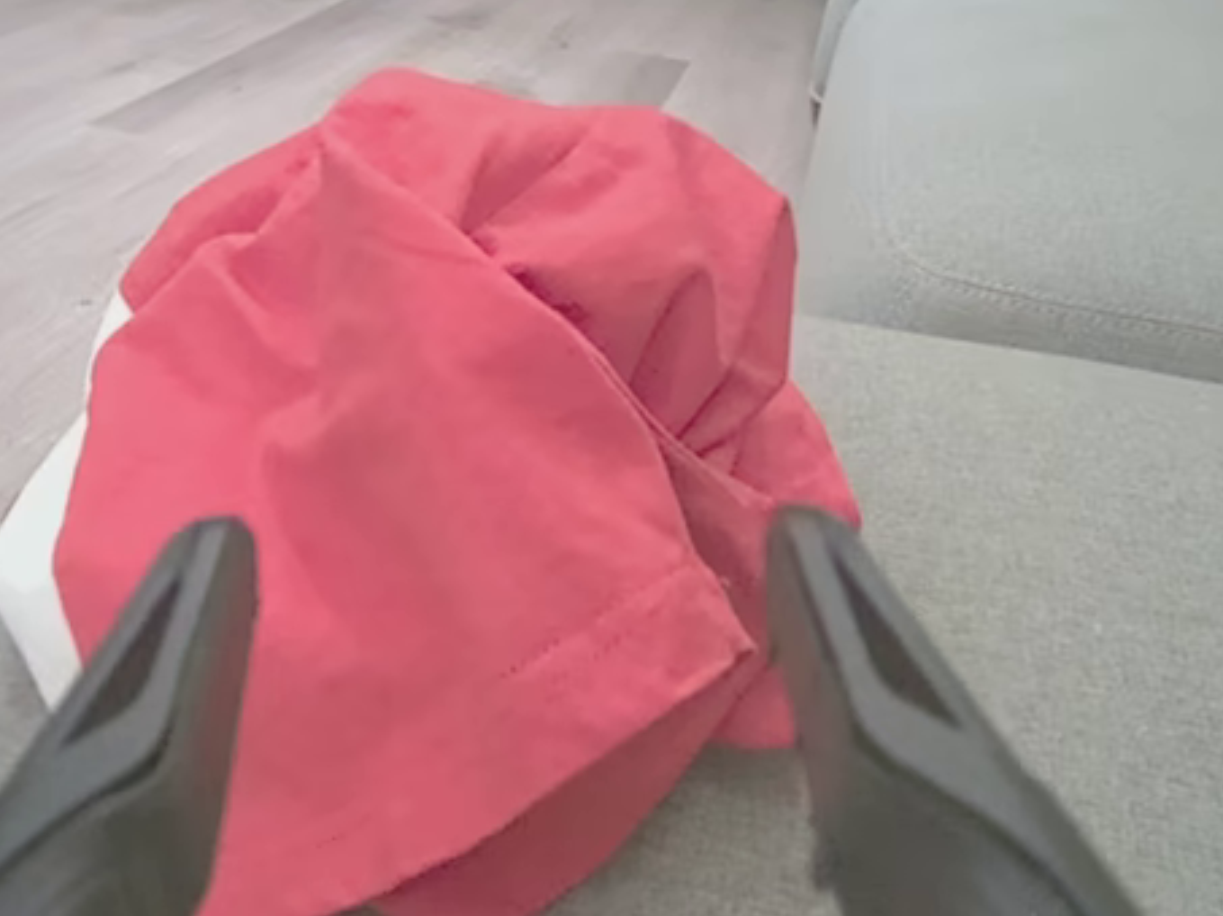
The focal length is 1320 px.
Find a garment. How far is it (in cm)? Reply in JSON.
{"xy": [449, 349], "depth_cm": 21.6}
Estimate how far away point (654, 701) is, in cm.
20.1
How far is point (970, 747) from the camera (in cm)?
7.7
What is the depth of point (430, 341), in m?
0.217
